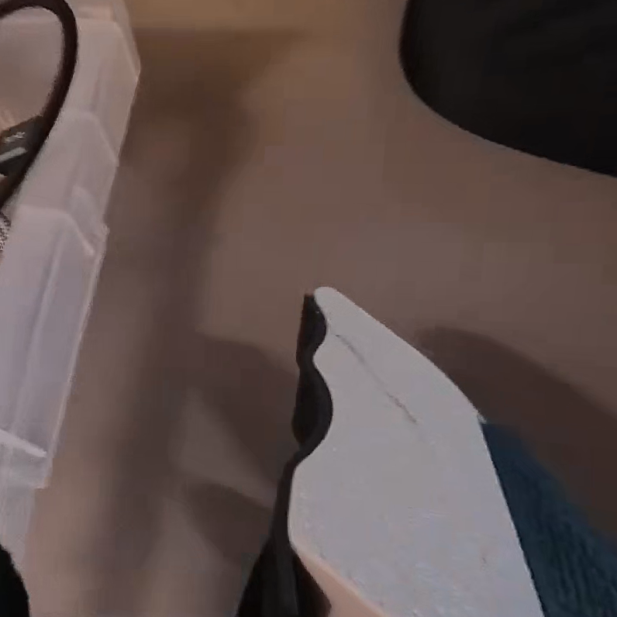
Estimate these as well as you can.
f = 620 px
In this photo, of point 81,70 and point 354,596, the one closer to the camera is point 354,596.
From the look of it, point 415,72 is 0.23 m from the camera.
The camera is separated from point 515,277 by 0.21 m.
